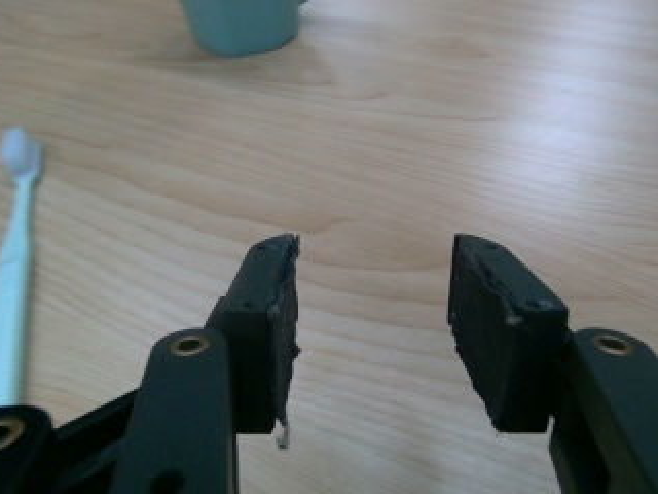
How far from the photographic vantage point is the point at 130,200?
0.687 feet

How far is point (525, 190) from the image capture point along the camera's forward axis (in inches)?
7.94

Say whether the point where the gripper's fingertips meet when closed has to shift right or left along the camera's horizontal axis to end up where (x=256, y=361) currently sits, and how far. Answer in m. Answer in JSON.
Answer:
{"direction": "left", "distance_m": 0.023}

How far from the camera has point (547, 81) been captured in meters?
0.256

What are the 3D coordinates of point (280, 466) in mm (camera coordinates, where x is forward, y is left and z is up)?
(135, 14, -66)

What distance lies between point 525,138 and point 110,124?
222mm

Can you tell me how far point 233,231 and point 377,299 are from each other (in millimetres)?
70

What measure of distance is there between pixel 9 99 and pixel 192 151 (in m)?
0.132

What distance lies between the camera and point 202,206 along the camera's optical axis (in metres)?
0.205

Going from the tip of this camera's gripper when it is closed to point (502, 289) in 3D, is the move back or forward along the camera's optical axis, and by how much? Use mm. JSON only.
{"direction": "back", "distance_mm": 35}

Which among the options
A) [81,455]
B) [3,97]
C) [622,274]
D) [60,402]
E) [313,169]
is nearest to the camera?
[81,455]

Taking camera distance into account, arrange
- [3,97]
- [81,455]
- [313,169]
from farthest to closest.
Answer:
[3,97] → [313,169] → [81,455]

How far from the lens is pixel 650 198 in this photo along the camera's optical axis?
19.6 cm

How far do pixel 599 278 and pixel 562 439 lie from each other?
0.410ft

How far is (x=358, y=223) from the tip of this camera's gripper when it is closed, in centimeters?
8.3

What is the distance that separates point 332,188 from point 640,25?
0.253 meters

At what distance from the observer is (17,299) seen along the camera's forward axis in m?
0.174

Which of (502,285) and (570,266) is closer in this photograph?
(502,285)

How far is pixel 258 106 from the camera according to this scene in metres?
0.251

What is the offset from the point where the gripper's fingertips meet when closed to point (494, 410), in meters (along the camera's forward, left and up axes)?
(-0.035, -0.018, -0.022)

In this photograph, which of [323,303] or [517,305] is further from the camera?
[323,303]

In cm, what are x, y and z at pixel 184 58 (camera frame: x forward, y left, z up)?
(28.7, 9.3, 12.1)

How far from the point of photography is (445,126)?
233mm

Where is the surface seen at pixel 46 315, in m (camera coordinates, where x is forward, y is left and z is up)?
(0.172, 0.108, -0.026)

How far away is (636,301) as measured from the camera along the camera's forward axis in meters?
0.164

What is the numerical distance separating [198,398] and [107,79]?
0.277 m

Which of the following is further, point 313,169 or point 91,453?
point 313,169
